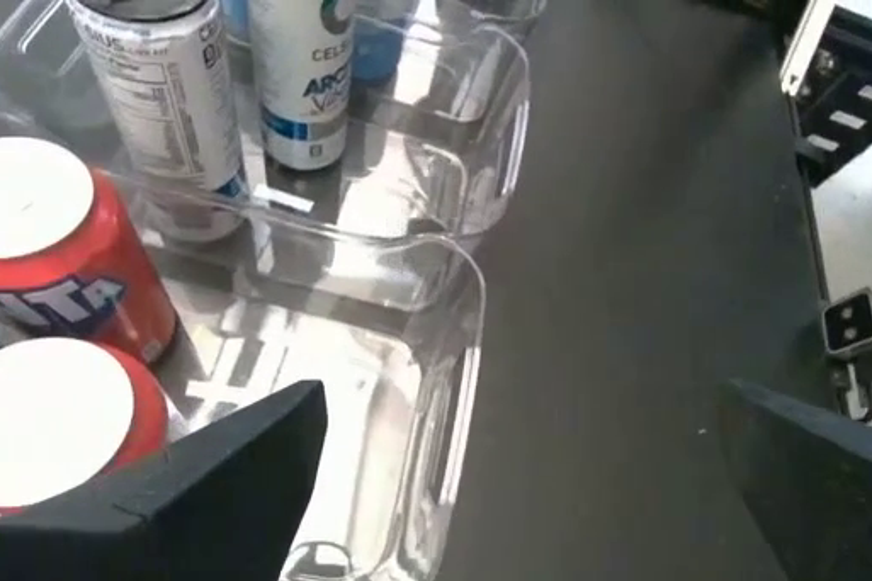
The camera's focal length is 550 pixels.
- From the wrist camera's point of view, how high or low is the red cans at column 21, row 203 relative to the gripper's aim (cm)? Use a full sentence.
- In the wrist view, the vertical jog that puts the tool tip in line with the red cans at column 21, row 203 is 2.5 centimeters up.
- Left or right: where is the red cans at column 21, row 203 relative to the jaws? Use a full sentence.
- From the hand's current position, the red cans at column 21, row 203 are to the left.
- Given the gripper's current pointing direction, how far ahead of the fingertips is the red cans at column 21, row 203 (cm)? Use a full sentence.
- The forward offset of the red cans at column 21, row 203 from the gripper's fingertips along the gripper's axis is 10.2 centimeters.
